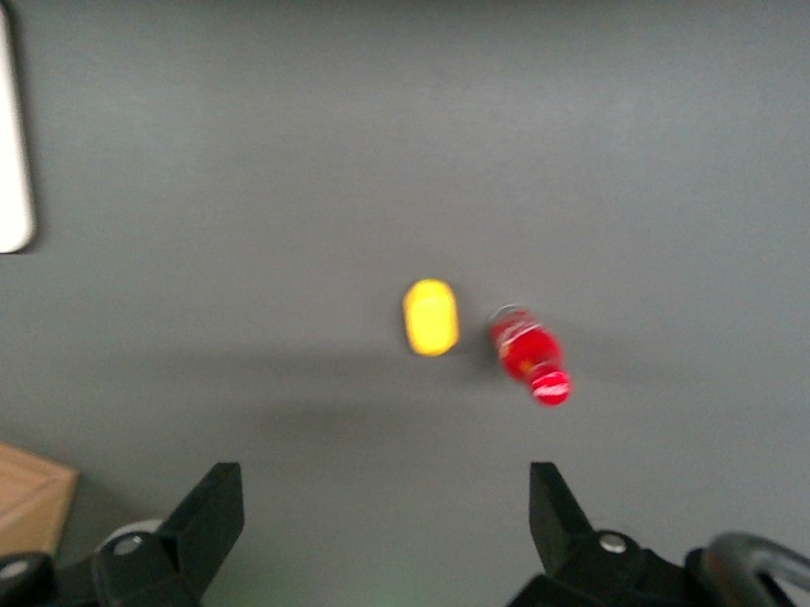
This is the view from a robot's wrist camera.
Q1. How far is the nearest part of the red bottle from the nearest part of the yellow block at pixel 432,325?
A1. 2.8 cm

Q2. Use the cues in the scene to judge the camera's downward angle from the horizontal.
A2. 79°

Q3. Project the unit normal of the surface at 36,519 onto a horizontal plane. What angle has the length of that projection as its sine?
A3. 83°

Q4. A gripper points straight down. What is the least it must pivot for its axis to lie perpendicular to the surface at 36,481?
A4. 79°

